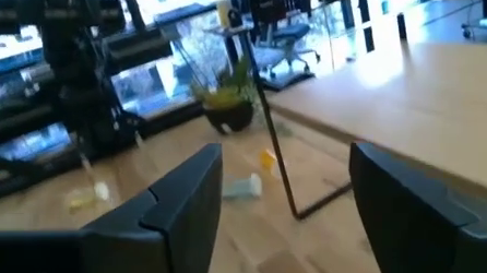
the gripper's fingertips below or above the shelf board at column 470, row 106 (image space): below
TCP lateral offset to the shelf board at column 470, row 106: 13 centimeters right
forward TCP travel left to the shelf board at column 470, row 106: 13 centimeters
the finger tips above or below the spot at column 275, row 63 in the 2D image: below
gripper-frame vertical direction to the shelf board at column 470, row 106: down
